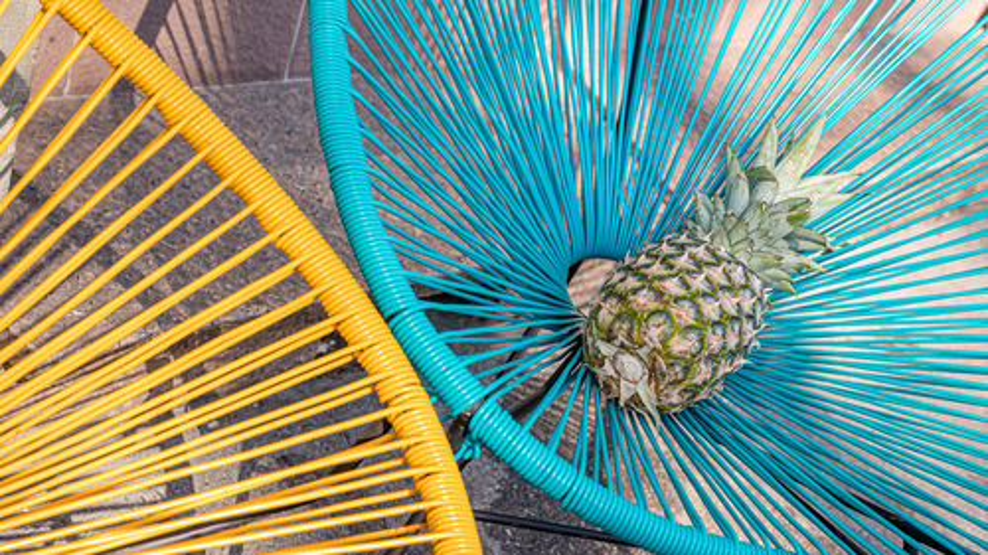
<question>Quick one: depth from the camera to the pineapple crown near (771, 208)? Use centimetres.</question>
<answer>about 101.8 cm</answer>
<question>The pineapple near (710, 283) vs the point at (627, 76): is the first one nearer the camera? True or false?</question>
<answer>true</answer>
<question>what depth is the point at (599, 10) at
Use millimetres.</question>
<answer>about 1133 mm</answer>
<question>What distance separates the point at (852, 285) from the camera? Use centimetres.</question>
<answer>about 111.7 cm</answer>
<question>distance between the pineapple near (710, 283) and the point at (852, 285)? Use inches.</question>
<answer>about 7.8 in</answer>
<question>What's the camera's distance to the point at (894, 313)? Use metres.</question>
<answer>about 1.089 m</answer>
